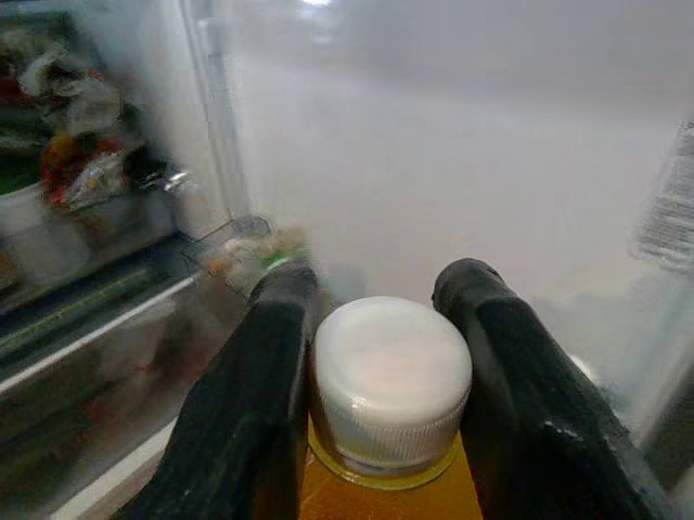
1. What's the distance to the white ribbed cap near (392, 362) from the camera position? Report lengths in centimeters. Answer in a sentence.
The white ribbed cap near (392, 362) appears at a camera distance of 7.0 cm.
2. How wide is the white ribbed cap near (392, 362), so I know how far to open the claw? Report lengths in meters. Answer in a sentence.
The span of the white ribbed cap near (392, 362) from edge to edge is 0.023 m.
